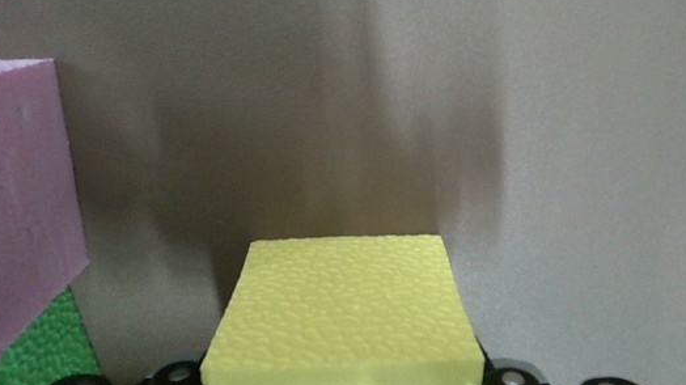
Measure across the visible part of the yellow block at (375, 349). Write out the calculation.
True span ≈ 5.8 cm
Edge pixels: (210, 349), (478, 349)
Apparent span = 478 − 210 = 268 px
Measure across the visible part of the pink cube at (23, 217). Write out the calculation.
True span ≈ 6.6 cm
Edge pixels: (23, 60), (23, 329)
Apparent span = 329 − 60 = 269 px
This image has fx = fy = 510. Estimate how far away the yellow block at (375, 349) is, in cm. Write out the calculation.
Distance = focal length × true span / apparent span = 510 × 5.8 / 268 = 11.0 cm
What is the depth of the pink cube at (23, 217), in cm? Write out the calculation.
Distance = focal length × true span / apparent span = 510 × 6.6 / 269 = 12.5 cm
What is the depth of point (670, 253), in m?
0.173
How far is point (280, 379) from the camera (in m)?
0.105
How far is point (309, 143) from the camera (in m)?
0.151
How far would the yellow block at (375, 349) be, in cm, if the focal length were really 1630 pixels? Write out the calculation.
Distance = focal length × true span / apparent span = 1630 × 5.8 / 268 = 35.3 cm
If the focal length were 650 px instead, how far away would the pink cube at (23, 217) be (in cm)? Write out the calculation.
Distance = focal length × true span / apparent span = 650 × 6.6 / 269 = 15.9 cm
